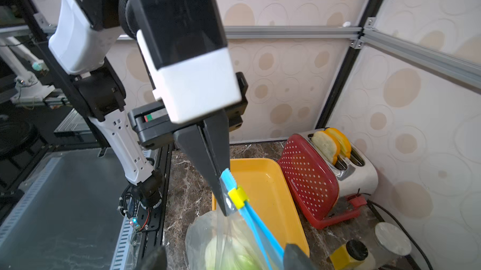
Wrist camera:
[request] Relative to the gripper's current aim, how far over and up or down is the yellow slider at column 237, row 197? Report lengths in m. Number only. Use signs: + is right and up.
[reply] (0.009, 0.001)
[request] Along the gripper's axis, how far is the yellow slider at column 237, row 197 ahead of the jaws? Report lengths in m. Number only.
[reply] 0.043
